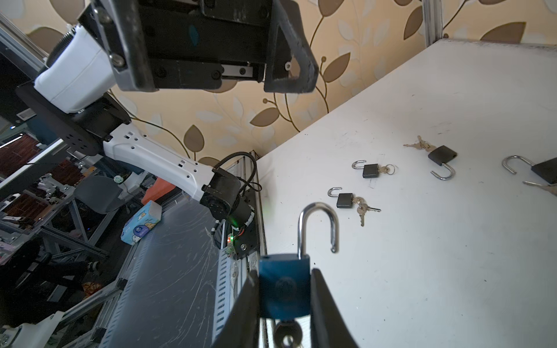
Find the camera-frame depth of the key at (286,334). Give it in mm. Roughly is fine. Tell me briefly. The depth is 88 mm.
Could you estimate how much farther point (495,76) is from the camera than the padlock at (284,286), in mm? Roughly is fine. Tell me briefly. Point (495,76) is 334 mm farther back.
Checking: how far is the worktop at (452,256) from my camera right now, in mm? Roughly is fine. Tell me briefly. It's 268 mm away.
